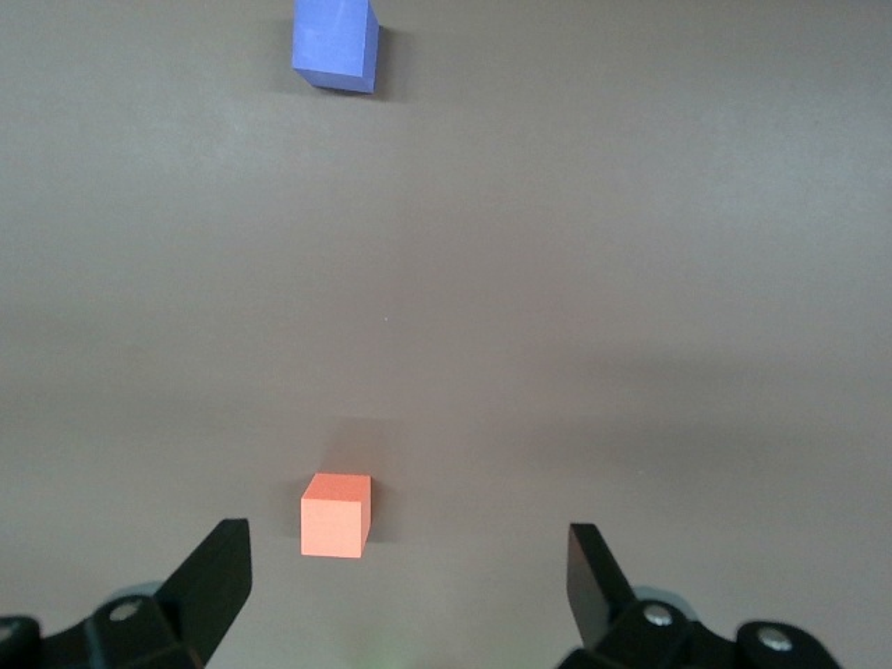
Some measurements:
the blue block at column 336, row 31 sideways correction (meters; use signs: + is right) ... -0.079
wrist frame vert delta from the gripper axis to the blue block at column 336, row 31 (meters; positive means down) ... -0.276
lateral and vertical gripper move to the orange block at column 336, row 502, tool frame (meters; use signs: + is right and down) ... -0.097, 0.146
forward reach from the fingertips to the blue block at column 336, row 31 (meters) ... 0.308
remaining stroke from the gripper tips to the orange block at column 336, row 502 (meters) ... 0.354
